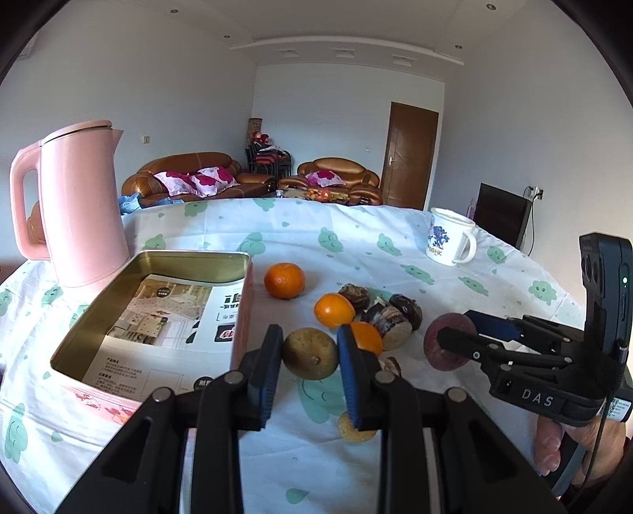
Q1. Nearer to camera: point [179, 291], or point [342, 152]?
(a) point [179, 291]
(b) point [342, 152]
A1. a

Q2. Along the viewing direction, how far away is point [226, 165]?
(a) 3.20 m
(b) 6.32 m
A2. a

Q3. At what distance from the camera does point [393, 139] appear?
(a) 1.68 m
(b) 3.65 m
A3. b

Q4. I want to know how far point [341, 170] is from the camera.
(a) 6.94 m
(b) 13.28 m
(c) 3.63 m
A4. c

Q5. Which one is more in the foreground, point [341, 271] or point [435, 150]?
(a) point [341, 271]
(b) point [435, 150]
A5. a

